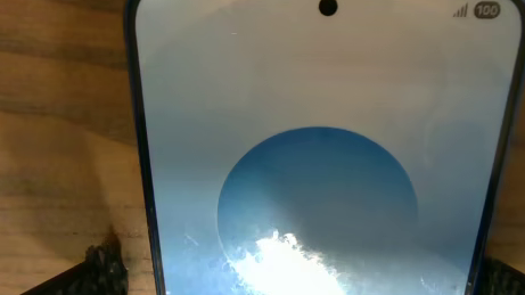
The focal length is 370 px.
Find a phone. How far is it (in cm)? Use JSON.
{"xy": [328, 84], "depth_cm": 6.7}
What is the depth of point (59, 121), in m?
0.080
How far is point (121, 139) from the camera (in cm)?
8.2
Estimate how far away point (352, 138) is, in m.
0.071
